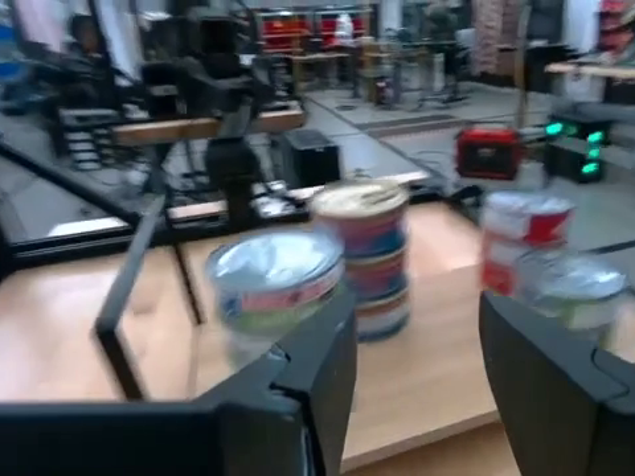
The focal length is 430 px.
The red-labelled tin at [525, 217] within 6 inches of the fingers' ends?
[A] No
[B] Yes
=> A
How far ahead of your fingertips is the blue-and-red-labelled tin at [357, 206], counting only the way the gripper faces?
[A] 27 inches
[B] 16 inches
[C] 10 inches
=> C
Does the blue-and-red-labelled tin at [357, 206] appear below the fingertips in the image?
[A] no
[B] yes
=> A
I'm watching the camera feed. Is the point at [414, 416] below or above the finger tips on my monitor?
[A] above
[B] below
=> B
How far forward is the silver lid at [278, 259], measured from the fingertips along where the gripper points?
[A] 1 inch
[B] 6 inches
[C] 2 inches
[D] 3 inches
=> B
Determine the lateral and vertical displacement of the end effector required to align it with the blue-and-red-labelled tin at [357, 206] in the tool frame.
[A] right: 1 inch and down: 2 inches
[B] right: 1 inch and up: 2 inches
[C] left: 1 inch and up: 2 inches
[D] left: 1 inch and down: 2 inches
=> D
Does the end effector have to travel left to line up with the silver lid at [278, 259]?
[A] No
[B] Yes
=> B
